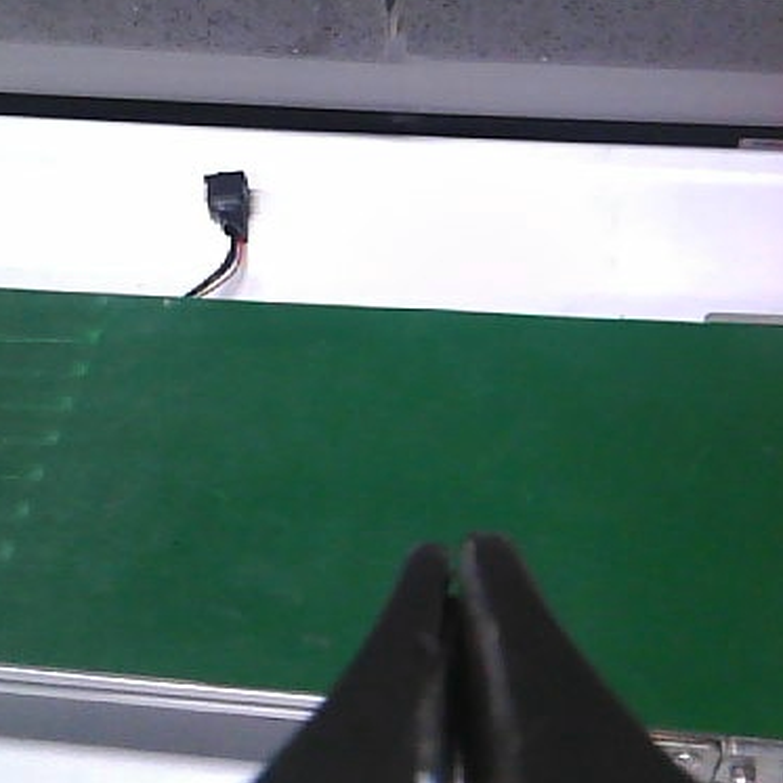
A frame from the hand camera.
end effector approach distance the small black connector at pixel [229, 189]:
41.3 cm
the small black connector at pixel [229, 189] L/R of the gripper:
left
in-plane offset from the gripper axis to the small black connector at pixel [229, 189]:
11.8 cm to the left, 4.1 cm down
